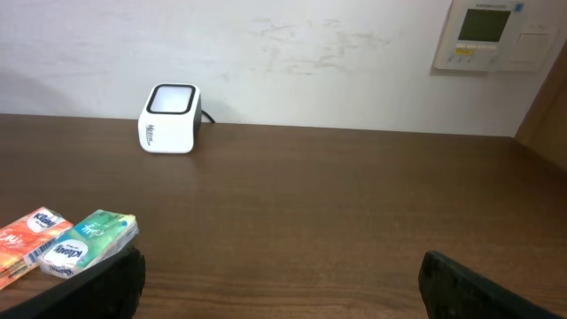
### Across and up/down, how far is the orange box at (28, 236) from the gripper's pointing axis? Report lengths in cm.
Go 25.0cm left and 11.5cm down.

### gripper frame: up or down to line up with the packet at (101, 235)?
It's down in the gripper's frame.

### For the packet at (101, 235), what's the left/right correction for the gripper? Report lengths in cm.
Roughly 18.2cm left for the packet at (101, 235).

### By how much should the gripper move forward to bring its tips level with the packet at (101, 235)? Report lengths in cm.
About 15.6cm, forward only.

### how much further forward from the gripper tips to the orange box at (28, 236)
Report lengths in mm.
Close to 150mm.

